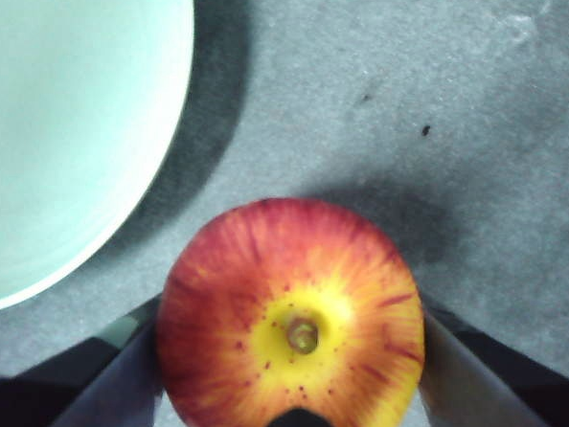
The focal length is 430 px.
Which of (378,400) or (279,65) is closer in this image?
(378,400)

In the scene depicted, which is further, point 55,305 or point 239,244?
point 55,305

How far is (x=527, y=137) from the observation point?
5.80 inches

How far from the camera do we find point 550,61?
14.7cm

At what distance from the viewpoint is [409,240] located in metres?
0.15

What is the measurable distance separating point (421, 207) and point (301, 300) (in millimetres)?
77

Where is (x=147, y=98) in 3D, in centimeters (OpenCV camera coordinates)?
(-5.4, -4.5, 17.1)

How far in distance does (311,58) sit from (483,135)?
0.07m

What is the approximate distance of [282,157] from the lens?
16.4 cm

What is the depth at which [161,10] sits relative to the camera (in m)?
0.17

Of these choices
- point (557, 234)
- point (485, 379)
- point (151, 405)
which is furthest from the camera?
point (557, 234)

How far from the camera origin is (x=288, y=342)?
9.4 cm

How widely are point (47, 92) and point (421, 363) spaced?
0.587ft

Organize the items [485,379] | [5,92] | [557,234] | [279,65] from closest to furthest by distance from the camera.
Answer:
[485,379] → [557,234] → [279,65] → [5,92]

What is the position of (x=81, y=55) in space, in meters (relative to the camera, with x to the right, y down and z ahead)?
(-0.084, -0.066, 0.183)

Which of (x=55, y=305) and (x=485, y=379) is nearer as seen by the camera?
(x=485, y=379)

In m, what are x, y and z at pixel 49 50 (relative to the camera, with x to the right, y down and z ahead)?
(-0.100, -0.069, 0.186)

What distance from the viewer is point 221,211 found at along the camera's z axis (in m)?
0.17

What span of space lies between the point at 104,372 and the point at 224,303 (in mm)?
26

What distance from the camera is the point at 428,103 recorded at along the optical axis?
0.507 feet

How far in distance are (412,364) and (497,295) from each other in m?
0.07

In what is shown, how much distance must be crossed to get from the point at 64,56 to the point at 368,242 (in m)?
0.16

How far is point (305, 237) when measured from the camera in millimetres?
98
